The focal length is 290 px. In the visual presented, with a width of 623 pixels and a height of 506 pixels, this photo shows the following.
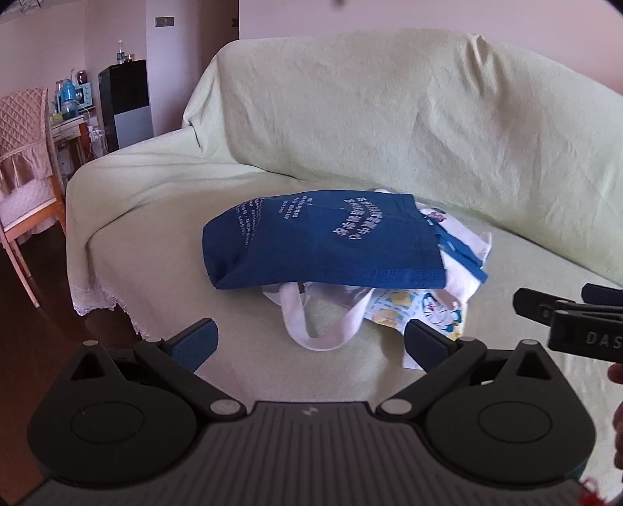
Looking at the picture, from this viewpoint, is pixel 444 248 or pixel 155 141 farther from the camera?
pixel 155 141

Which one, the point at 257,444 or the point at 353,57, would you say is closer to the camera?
the point at 257,444

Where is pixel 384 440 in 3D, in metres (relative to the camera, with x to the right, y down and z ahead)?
(0.014, 0.037, 0.048)

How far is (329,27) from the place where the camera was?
2.669ft

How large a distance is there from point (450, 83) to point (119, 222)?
877mm

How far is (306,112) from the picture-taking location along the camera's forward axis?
720 millimetres

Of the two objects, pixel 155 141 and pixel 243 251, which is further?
pixel 155 141

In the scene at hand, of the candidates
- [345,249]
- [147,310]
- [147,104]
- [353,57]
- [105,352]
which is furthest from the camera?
[147,104]

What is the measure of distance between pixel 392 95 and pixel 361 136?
132mm

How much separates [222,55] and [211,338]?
1037mm

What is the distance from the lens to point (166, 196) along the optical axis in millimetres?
720

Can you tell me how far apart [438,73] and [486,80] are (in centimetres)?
11.6

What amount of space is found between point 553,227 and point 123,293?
39.39 inches

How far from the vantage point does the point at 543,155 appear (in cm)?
45.5

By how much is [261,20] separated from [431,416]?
4.602 feet

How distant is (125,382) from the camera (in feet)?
0.20

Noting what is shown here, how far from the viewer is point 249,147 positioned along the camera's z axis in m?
0.87

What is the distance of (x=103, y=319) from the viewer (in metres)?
0.93

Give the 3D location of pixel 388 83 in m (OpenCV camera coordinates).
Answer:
(0.177, -0.411, 0.589)

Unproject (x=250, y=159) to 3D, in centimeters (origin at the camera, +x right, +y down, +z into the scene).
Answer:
(-20.4, -31.1, 88.9)

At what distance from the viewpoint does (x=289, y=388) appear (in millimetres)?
325

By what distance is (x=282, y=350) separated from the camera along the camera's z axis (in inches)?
14.16

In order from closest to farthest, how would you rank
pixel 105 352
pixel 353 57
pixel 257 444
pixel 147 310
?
pixel 257 444 < pixel 105 352 < pixel 147 310 < pixel 353 57
